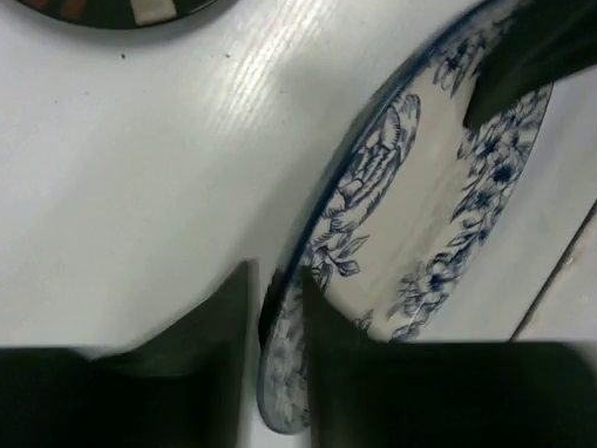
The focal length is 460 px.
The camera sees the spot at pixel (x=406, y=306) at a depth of 0.257 metres.
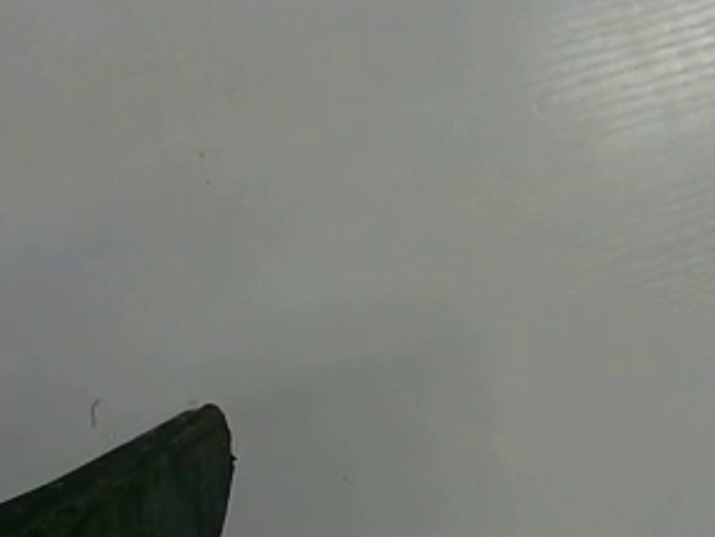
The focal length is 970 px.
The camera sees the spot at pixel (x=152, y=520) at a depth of 0.124 metres.
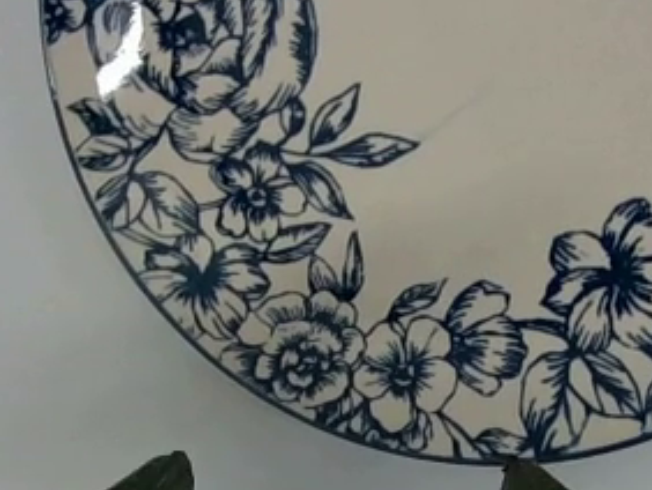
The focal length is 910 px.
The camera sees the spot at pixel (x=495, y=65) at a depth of 0.226 metres.
